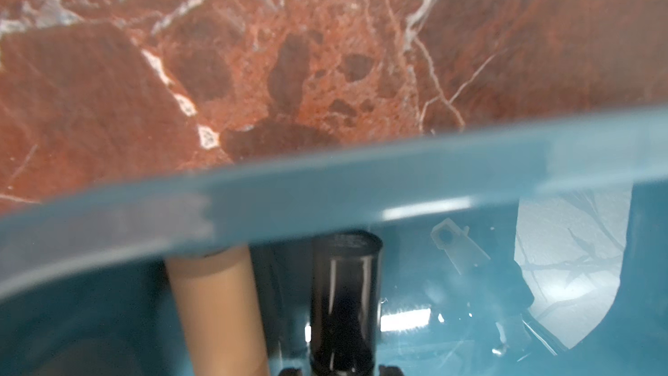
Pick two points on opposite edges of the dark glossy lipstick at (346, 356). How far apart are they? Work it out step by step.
Physical span ≈ 1.8 cm
Opposite edges: (310, 355), (374, 358)
Apparent span = √((374 − 310)² + (358 − 355)²) = 64 px
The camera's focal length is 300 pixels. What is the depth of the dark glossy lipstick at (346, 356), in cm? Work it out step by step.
Distance = focal length × physical span / apparent span = 300 × 1.8 / 64 = 8.4 cm
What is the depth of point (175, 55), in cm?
8.0
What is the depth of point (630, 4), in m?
0.08
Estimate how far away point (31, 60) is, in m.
0.08
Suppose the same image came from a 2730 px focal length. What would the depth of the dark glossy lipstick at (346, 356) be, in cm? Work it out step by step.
Distance = focal length × physical span / apparent span = 2730 × 1.8 / 64 = 76.8 cm
